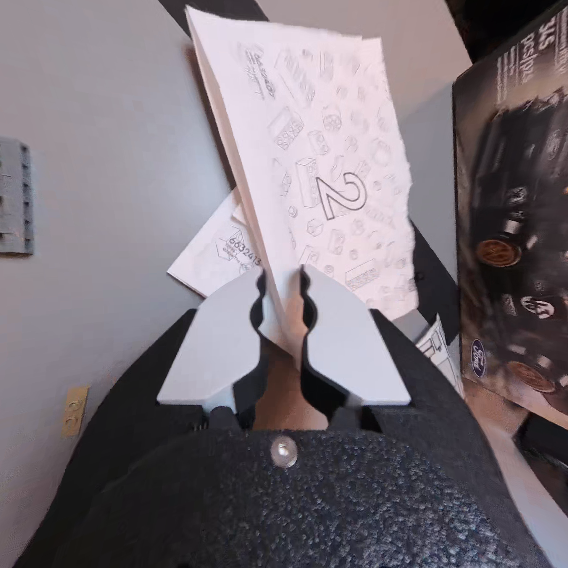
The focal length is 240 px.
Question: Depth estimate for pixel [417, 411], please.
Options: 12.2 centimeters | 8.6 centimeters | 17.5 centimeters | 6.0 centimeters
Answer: 6.0 centimeters

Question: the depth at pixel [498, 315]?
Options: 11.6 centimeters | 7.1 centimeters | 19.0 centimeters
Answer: 19.0 centimeters

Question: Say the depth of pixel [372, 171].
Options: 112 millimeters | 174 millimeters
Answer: 174 millimeters

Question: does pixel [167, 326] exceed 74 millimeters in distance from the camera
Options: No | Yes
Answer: Yes

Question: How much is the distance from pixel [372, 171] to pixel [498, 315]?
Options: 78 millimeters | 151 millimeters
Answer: 151 millimeters

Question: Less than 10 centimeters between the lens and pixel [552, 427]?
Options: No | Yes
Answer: No

